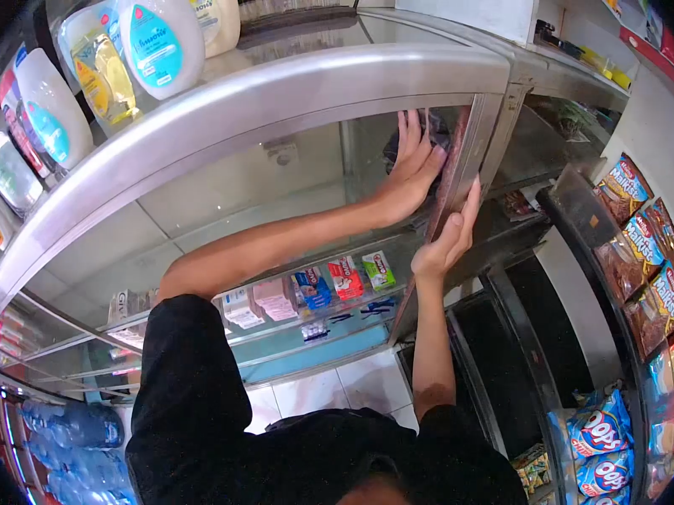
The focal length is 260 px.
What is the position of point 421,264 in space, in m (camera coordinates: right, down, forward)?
(0.103, 0.014, 0.305)

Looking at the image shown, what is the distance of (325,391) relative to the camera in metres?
0.961

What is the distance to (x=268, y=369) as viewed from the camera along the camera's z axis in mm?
866

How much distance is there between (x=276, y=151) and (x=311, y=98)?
1.726 ft

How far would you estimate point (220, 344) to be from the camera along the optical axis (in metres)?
0.275

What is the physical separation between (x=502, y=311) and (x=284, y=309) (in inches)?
15.98

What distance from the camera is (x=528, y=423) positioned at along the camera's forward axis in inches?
11.43

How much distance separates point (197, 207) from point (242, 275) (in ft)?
1.724

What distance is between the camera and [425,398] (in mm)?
364

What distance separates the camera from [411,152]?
0.949 ft

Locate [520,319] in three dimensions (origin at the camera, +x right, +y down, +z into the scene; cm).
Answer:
(30.1, 10.9, 33.6)

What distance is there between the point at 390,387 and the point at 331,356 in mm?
301

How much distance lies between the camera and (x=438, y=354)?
348 mm

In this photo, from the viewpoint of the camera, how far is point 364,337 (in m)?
0.956

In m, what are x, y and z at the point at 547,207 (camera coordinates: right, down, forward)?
(0.244, -0.054, 0.224)

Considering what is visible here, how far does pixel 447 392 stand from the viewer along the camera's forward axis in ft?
1.157
